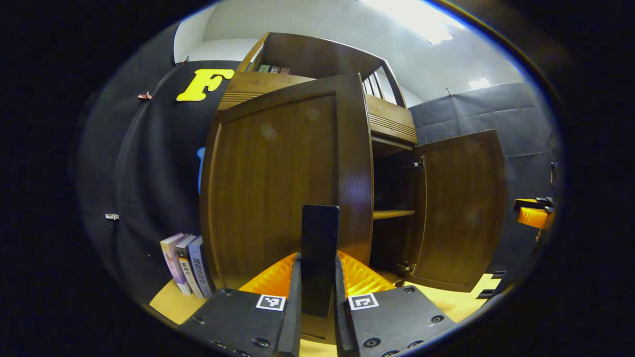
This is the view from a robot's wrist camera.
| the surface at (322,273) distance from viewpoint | 10 centimeters. |
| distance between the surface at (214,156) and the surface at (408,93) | 284 centimeters. |
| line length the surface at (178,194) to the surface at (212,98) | 58 centimeters. |
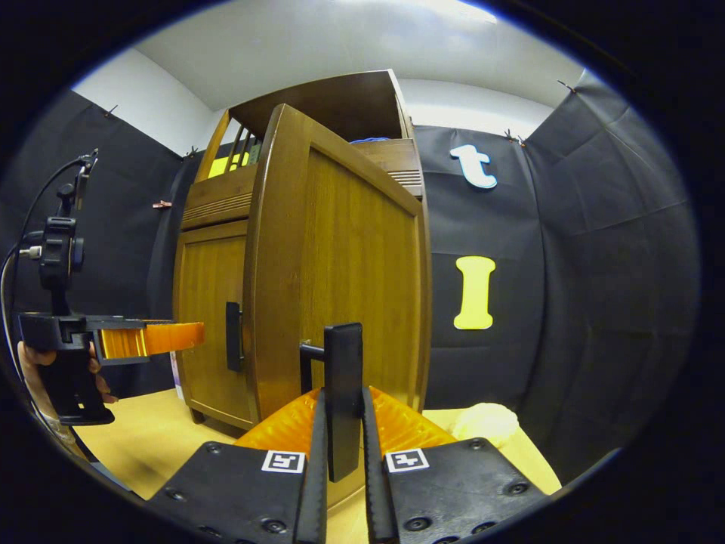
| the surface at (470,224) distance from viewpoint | 90 centimeters. |
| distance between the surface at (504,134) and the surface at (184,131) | 245 centimeters. |
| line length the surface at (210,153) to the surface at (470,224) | 98 centimeters. |
